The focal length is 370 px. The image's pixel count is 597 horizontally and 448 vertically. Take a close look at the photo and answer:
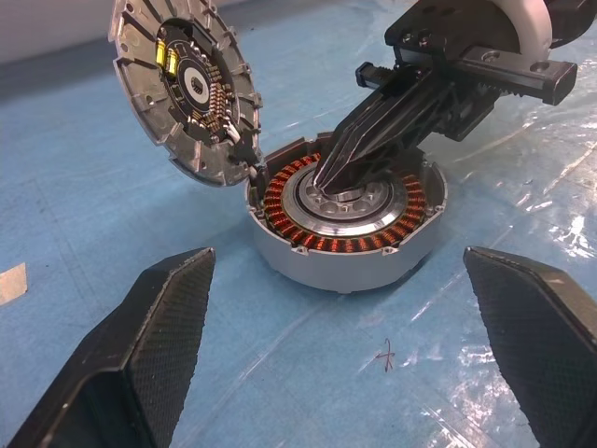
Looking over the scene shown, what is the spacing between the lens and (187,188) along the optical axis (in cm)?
23.6

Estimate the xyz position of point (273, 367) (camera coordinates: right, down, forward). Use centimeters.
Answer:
(-0.9, 5.6, 14.5)

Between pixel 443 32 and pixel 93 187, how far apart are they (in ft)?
0.744

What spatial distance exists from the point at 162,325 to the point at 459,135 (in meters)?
0.164

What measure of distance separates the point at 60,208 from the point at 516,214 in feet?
0.893

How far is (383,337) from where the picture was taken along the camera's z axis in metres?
0.151

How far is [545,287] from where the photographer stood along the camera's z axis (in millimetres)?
70

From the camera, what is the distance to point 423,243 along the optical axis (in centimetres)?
15.8

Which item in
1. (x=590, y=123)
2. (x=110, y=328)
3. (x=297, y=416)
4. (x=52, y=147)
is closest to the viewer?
(x=110, y=328)

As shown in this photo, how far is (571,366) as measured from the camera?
6.3cm

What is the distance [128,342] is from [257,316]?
0.103 meters

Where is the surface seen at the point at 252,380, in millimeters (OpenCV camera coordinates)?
(-17, 60, 142)

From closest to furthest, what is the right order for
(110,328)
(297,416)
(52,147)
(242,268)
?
(110,328)
(297,416)
(242,268)
(52,147)

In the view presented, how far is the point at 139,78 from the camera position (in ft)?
0.408

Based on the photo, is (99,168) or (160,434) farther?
(99,168)

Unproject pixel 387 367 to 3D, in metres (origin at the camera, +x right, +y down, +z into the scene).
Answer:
(0.035, 0.055, 0.142)

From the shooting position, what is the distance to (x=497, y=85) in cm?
14.2

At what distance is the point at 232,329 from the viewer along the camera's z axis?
15.9 centimetres

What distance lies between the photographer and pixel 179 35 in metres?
0.156

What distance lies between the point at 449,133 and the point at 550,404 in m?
0.140

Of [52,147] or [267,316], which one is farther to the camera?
[52,147]

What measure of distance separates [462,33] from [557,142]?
0.147m

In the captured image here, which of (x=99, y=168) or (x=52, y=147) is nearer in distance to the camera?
(x=99, y=168)
